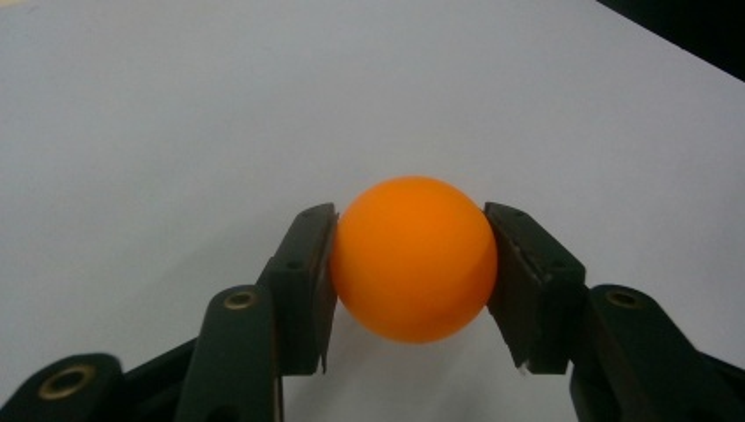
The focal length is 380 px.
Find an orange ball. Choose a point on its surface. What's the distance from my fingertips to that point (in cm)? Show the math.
Where the fingertips would meet: at (405, 236), depth: about 11.4 cm
Orange ball: at (415, 245), depth: about 6.7 cm
Forward = object depth - fingertip depth = 6.7 - 11.4 = -4.7 cm
Right of the fingertips: about -0.2 cm
Down from the fingertips: about -0.2 cm
Total distance = sqrt(forward^2 + right^2 + down^2) = sqrt((-4.7)^2 + (-0.2)^2 + (-0.2)^2) = 4.7 cm
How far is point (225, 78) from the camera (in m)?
0.182
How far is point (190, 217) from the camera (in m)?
0.142
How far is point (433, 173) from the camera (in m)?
0.174
